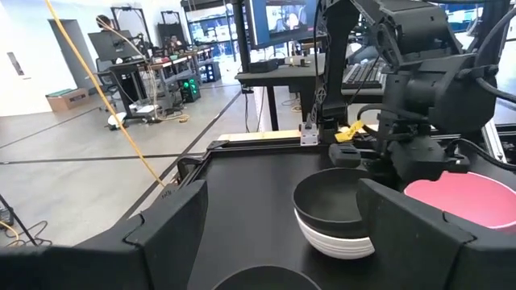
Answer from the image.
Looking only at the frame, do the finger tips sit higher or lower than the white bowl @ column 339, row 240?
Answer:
higher
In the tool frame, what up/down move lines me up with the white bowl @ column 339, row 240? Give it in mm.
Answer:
182 mm down
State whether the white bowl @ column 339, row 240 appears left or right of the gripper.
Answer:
right
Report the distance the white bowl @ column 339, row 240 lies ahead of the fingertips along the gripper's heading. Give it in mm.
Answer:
190 mm
